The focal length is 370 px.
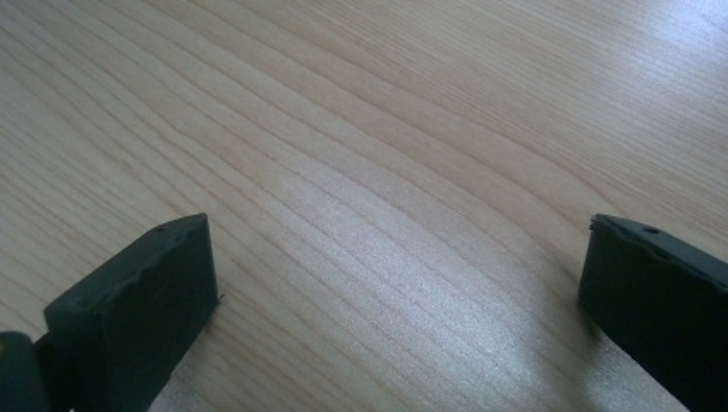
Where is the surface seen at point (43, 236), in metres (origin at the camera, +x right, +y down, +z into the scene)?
(-0.090, 0.009, 0.104)

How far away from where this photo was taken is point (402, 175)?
0.368 ft

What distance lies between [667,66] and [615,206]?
66mm

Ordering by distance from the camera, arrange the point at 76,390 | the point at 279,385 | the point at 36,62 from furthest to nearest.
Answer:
the point at 36,62 → the point at 279,385 → the point at 76,390

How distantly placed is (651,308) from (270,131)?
106 mm

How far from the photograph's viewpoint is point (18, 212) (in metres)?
0.108

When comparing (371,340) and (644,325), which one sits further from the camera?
(371,340)

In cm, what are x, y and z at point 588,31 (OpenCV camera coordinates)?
(8.5, -6.6, 14.0)

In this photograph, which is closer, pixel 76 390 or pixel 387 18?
pixel 76 390

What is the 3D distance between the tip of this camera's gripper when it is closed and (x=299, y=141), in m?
0.040

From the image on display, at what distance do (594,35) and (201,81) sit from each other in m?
0.145

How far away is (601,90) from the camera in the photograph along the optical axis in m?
0.127

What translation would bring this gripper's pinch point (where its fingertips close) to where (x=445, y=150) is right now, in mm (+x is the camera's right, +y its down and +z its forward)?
(17, -24, 4)

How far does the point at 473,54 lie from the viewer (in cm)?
13.5

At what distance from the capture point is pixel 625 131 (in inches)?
4.69

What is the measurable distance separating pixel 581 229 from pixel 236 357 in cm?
9.8

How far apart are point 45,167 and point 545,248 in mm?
150

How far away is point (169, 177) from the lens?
0.112m

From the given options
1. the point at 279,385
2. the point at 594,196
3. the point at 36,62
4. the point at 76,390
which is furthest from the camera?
the point at 36,62

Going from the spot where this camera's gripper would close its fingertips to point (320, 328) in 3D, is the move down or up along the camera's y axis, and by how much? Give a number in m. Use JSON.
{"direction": "down", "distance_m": 0.024}

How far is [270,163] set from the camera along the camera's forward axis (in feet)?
0.374

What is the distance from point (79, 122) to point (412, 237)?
114mm

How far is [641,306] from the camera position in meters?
0.068

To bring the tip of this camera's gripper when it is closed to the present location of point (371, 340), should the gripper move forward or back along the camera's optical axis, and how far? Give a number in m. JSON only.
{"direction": "back", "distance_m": 0.020}

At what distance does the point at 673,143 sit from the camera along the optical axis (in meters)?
0.117

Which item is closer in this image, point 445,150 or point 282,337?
point 282,337

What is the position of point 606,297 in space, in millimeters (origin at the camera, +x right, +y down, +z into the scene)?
(50, 19, 76)
